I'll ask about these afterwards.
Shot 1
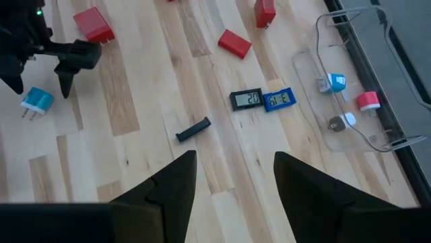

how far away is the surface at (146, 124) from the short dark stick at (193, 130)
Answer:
Around 91 mm, point to point.
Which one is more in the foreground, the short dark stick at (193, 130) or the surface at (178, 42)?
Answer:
The short dark stick at (193, 130) is in front.
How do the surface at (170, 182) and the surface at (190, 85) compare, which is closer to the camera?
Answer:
That would be the surface at (170, 182).
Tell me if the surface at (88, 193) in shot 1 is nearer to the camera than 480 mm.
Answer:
yes
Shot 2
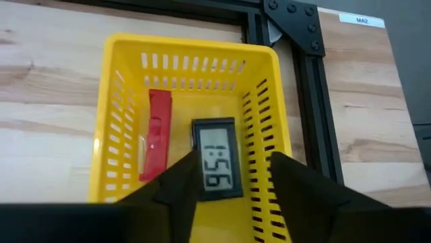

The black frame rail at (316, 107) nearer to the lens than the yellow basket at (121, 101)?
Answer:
no
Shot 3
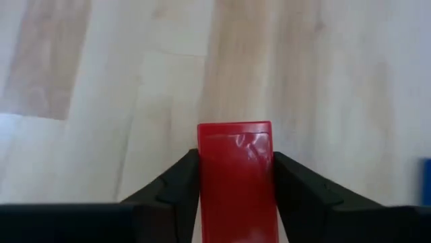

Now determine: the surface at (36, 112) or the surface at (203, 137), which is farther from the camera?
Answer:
The surface at (36, 112) sits farther back.
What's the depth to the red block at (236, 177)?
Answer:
Roughly 98 mm from the viewpoint.
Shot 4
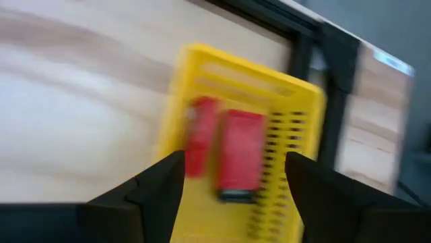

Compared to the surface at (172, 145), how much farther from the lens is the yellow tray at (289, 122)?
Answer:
Something like 51 mm.
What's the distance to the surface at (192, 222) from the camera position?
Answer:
Depth: 189 mm.
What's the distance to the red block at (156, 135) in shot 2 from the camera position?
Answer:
Roughly 140 mm from the viewpoint.
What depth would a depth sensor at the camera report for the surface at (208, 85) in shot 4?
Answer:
Its depth is about 188 mm.
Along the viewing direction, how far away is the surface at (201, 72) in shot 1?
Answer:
The camera is 435 mm from the surface at (201, 72) in shot 1.
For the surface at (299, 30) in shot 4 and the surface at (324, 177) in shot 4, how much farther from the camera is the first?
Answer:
About 144 mm further away.
